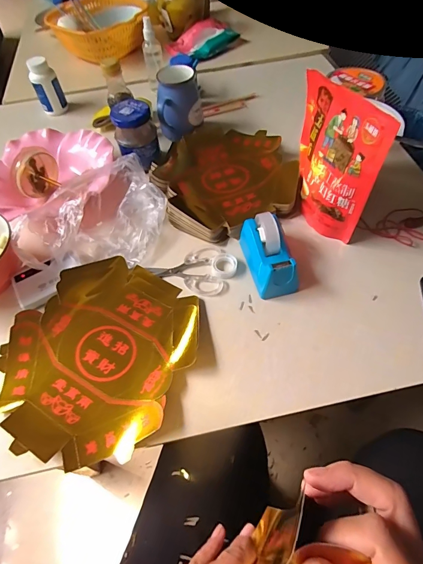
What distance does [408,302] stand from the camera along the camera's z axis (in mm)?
452

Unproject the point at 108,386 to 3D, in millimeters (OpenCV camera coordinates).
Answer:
(-123, 125, 410)

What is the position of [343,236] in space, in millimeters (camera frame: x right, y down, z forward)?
(194, -67, 504)

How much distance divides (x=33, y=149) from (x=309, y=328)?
504 mm

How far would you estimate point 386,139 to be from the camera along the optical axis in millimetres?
367

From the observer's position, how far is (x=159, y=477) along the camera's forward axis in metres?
0.459

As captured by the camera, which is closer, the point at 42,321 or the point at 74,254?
the point at 42,321

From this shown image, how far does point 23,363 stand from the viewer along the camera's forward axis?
42.9 cm

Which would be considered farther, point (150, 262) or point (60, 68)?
point (60, 68)

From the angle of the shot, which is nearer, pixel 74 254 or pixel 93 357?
pixel 93 357

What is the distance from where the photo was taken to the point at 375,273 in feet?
1.589

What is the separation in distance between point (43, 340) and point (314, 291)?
36.7cm

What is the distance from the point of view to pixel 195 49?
0.861 metres

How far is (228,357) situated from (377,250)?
0.274m

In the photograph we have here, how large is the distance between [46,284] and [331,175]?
41.6 centimetres

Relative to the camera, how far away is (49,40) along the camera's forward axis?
96.9cm

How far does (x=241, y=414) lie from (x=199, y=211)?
0.989ft

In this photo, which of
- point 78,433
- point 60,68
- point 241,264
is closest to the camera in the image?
point 78,433

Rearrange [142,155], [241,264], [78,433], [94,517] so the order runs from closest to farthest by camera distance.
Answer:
1. [78,433]
2. [241,264]
3. [142,155]
4. [94,517]

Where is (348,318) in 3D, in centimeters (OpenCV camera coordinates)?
(17.8, 4.7, 44.6)

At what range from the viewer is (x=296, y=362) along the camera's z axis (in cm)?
41.7

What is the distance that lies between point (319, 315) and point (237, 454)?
229 mm

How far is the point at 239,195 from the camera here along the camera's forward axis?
558mm
